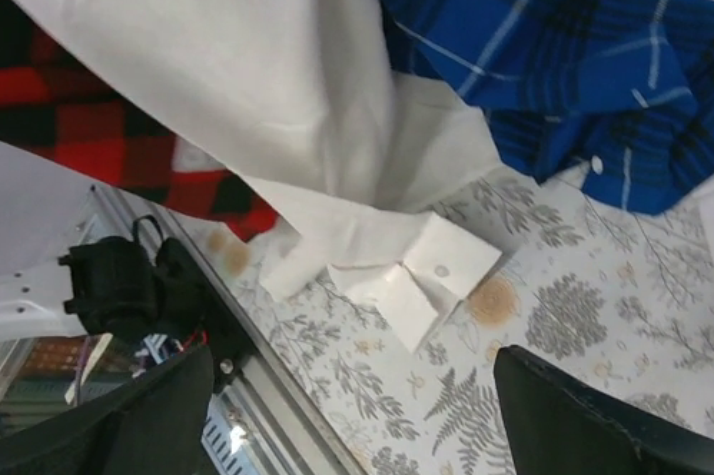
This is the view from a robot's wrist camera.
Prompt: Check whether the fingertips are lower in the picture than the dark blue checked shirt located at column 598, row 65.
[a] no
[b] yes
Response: b

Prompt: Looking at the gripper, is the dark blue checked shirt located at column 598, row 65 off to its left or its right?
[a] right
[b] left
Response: a

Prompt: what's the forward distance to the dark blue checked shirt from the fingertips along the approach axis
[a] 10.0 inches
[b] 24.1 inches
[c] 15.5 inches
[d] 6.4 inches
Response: a

